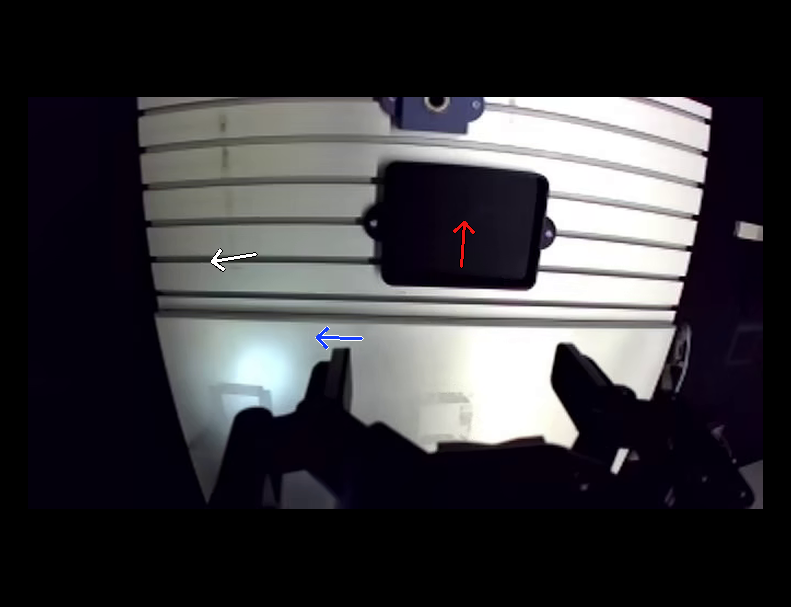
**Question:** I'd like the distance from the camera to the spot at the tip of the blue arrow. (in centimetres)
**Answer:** Seen from the camera, the spot at the tip of the blue arrow lies at a depth of 55.1 cm.

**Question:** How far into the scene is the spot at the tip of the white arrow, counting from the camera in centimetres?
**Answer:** The spot at the tip of the white arrow lies at roughly 52.0 cm from the camera.

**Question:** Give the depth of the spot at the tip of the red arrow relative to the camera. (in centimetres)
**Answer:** From where the picture was taken, the spot at the tip of the red arrow is about 49.5 cm away.

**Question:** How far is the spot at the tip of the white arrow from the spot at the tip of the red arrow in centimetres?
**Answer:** Going straight from the spot at the tip of the white arrow to the spot at the tip of the red arrow covers 32.7 cm.

